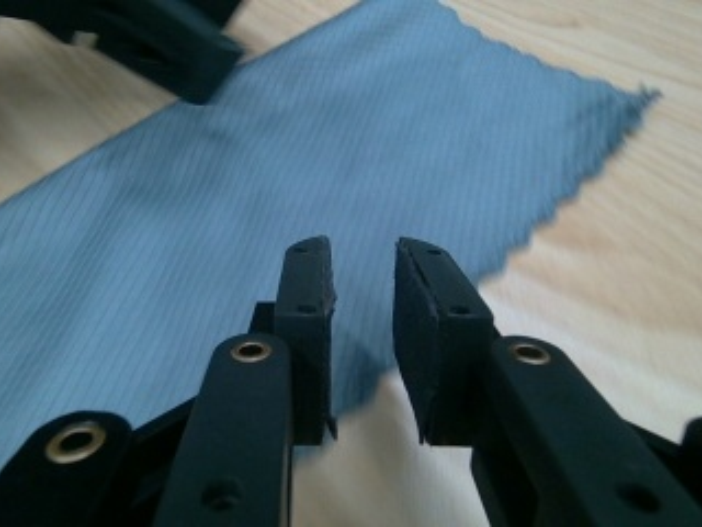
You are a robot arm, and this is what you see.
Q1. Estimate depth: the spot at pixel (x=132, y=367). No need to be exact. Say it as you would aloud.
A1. Twelve centimetres.

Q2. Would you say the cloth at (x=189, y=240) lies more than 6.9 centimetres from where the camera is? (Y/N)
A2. Y.

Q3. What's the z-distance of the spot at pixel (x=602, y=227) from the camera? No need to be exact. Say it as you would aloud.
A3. Fifteen centimetres.

